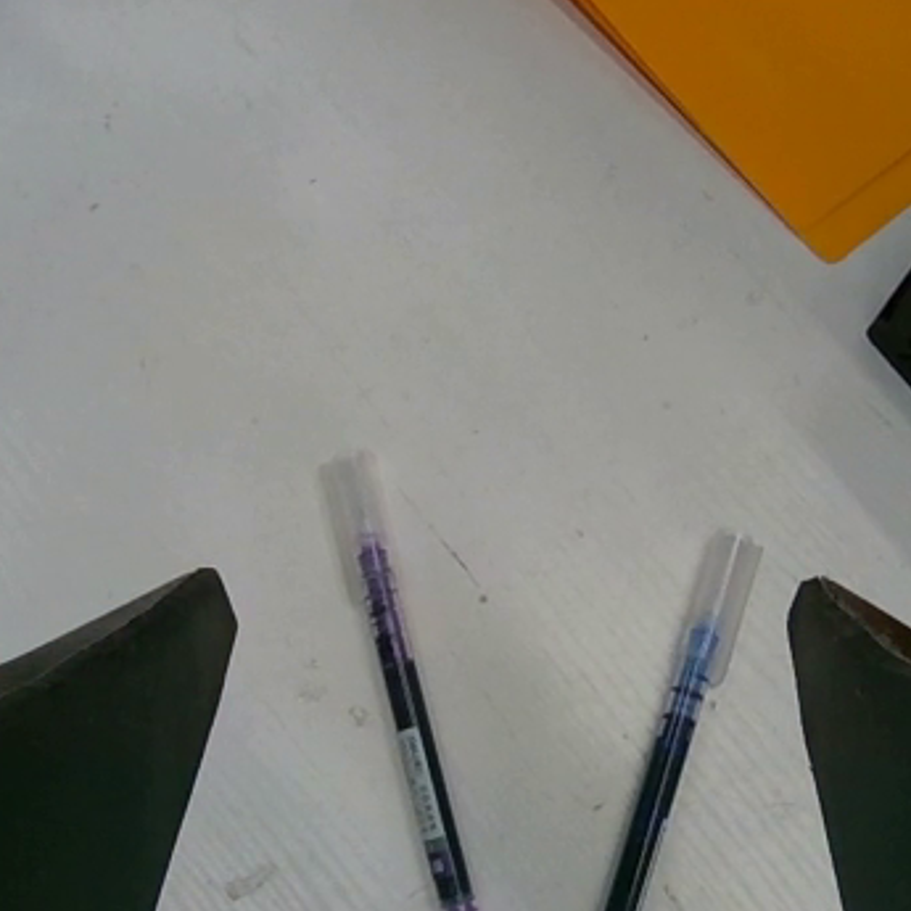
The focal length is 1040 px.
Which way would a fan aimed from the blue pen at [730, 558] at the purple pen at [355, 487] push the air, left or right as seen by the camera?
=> left
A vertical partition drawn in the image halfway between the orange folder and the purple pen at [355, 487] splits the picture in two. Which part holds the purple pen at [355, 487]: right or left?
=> left
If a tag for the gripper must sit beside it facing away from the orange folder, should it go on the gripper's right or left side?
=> left
